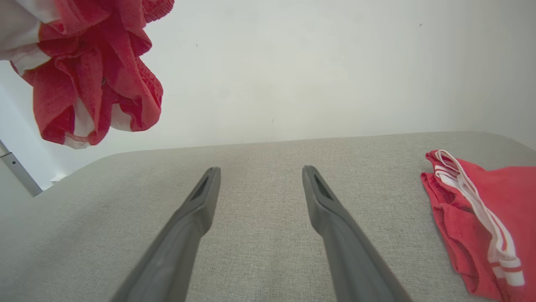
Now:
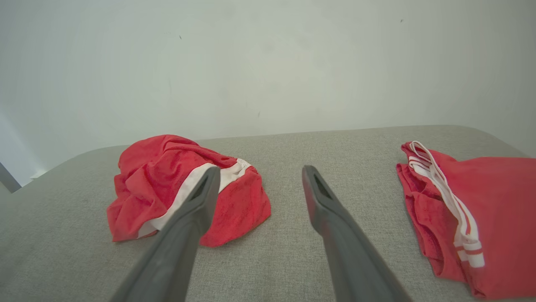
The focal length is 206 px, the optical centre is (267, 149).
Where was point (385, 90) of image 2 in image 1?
[403, 95]
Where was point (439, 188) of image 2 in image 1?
[469, 200]
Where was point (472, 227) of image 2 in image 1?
[508, 242]
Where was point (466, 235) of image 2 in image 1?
[503, 250]
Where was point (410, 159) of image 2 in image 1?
[436, 168]
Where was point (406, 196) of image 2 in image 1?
[434, 207]
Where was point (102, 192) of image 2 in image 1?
[122, 198]
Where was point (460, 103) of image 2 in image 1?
[483, 108]
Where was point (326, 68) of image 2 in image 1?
[342, 73]
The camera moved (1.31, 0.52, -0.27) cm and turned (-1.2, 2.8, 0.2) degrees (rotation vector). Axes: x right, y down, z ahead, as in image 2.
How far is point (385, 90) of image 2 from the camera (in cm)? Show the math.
Match in image 1: (403, 95)
Lens distortion: small
With the camera's turn undone = (403, 95) rotated by (1.2, -2.8, -0.2) degrees = (390, 92)
Shift in x = 390 - 385 = 5 px, too small to triangulate
Estimated depth: about 55.9 cm
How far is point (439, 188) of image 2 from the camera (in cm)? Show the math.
Match in image 1: (469, 200)
Lens distortion: too large to triangulate
Estimated depth: about 22.0 cm
